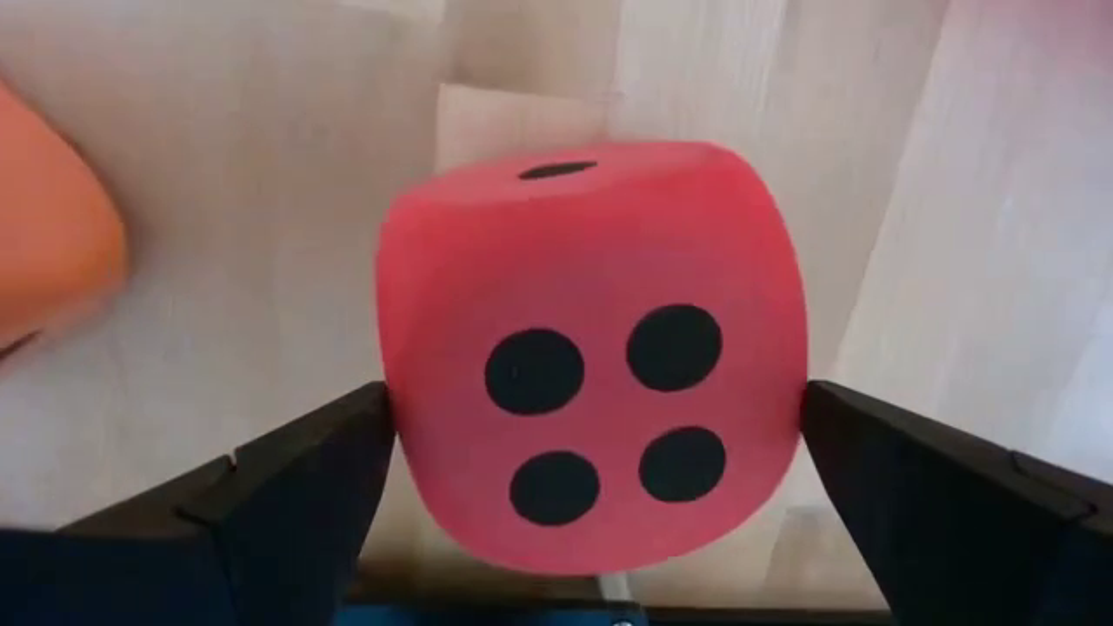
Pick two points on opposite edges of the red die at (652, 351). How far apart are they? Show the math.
True size ≈ 7.3 cm
Endpoints: (392, 389), (805, 329)
Apparent size = √((805 - 392)² + (389 - 329)²) = 417 px
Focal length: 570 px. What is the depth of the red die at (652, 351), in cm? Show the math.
Distance = focal length · true size / apparent size = 570 · 7.3 / 417 = 10.0 cm
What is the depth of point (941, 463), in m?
0.07
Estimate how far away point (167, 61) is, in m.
0.15
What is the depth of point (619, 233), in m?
0.09
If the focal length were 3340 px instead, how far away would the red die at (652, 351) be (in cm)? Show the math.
Distance = focal length · true size / apparent size = 3340 · 7.3 / 417 = 58.5 cm
